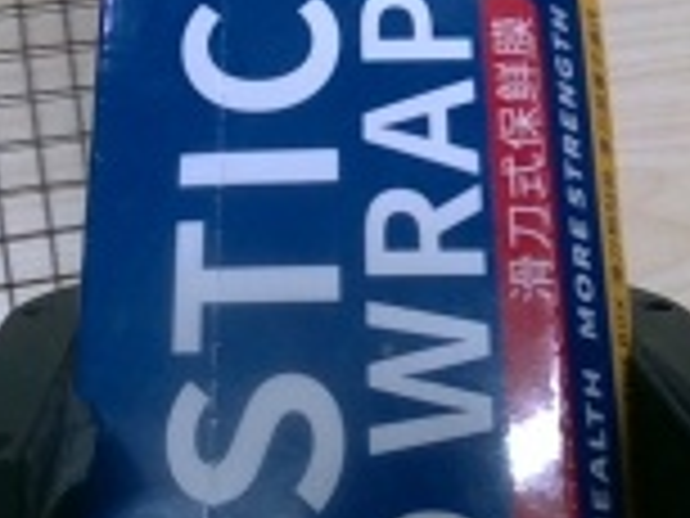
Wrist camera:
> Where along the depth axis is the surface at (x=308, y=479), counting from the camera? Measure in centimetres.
7.5cm.
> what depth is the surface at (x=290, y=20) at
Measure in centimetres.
8.6cm.
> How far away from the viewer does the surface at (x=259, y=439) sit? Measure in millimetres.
76mm.
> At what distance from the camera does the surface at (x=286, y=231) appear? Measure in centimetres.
8.1cm.
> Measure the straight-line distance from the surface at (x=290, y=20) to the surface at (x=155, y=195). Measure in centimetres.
2.0cm.
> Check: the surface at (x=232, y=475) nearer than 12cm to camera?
Yes.
